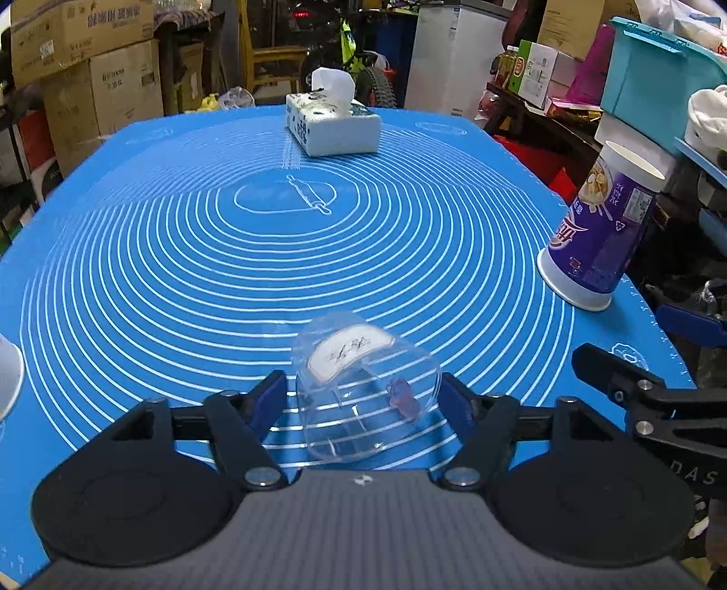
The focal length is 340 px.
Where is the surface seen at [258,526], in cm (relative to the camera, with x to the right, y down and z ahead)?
(-1.8, 3.9, 4.5)

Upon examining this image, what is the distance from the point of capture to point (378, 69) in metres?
0.752

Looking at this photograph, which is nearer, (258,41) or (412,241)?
(412,241)

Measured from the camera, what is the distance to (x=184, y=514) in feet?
0.142

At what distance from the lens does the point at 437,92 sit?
4.387 feet

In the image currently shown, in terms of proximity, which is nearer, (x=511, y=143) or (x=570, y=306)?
(x=570, y=306)

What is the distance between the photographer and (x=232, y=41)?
1505 mm

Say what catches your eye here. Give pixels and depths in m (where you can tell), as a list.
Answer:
- clear plastic cup (364, 390)
- white tissue box (332, 120): 0.342 m

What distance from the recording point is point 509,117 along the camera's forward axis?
1119mm

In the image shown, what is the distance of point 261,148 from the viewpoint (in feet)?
1.247

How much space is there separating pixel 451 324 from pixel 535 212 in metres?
0.215

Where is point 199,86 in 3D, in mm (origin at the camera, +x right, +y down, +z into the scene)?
(-826, -1053, 1319)

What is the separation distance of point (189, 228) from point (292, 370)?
0.550ft

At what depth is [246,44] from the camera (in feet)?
4.711

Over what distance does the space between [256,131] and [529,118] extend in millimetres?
1064

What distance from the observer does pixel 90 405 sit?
5.49 inches

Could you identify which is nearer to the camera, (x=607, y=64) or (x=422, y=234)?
(x=422, y=234)

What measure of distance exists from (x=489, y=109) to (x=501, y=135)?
122mm
